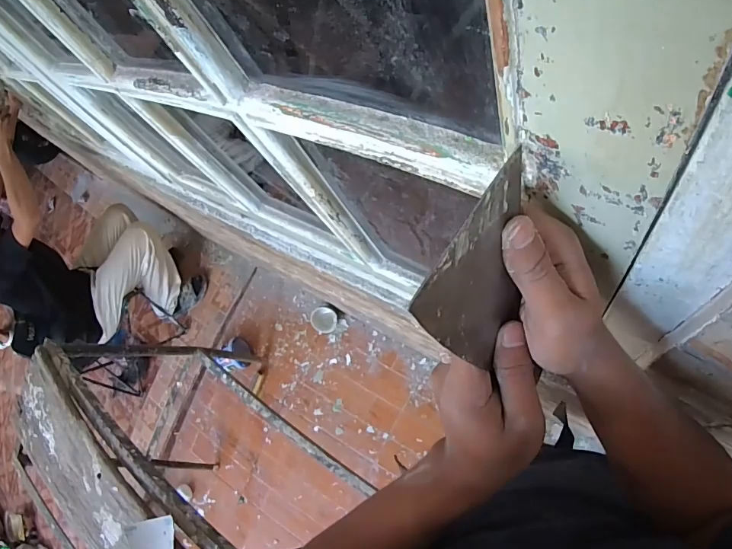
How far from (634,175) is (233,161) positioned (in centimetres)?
59.4

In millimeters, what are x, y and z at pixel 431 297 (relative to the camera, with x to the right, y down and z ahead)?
(25, 9, 177)

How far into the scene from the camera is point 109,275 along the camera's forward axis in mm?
1553

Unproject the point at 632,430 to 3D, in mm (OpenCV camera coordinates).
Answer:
(172, 100, 257)

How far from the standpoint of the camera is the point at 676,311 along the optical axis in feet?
0.817

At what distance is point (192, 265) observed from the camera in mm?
2052

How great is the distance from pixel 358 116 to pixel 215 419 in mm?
1665

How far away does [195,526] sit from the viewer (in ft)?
1.749

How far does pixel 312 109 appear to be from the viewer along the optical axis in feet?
0.996

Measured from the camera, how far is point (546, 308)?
22.2 cm

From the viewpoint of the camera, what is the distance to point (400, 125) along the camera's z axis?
0.271 metres

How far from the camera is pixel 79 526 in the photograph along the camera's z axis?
593 mm

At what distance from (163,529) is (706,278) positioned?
0.653m

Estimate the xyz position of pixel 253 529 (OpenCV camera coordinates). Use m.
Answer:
(-0.446, 0.876, 1.466)

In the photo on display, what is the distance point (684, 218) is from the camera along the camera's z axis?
0.169 m
